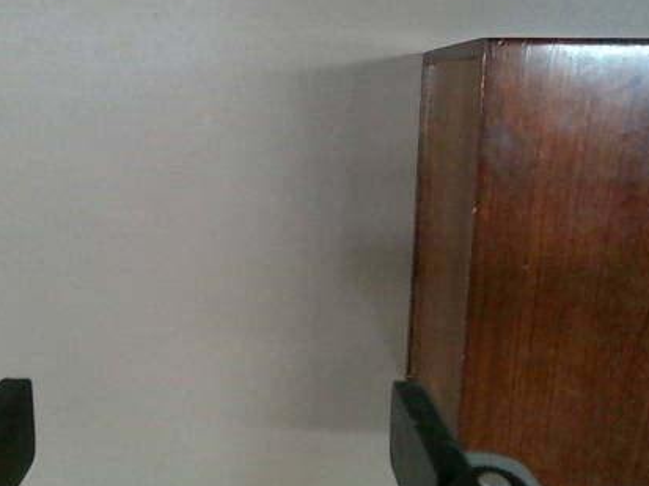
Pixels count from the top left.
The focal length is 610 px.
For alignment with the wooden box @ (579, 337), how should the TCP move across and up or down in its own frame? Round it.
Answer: right: 24 centimeters / down: 7 centimeters
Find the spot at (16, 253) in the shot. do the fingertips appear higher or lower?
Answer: lower
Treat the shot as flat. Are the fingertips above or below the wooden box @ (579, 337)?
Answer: below
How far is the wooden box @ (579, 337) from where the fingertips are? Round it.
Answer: 35 centimeters
